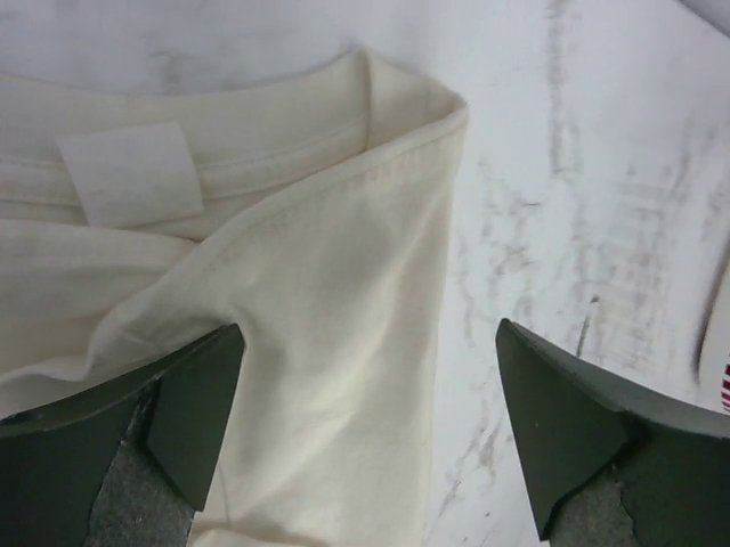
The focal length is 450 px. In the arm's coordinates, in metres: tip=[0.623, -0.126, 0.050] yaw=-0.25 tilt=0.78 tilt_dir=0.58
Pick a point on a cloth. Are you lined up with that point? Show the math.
Cloth: pixel (313, 250)
Spot straight below the gripper: (343, 315)
Error right in the picture ≈ -0.010 m
Error up in the picture ≈ 0.025 m
Picture right, in the arm's axes = (cos(yaw), sin(yaw)) = (cos(-0.25), sin(-0.25)) = (0.969, -0.247)
Picture up, in the arm's axes = (-sin(yaw), cos(yaw)) = (0.247, 0.969)
Move = error right × picture right + error up × picture up = -0.010 × (0.969, -0.247) + 0.025 × (0.247, 0.969) = (-0.004, 0.027) m
Goal = tip + move = (0.623, -0.126) + (-0.004, 0.027) = (0.619, -0.099) m
Length of the move = √((-0.004)² + 0.027²) = 0.027 m
Lined up (within 0.02 m)? 0.027 ≥ 0.02, so no
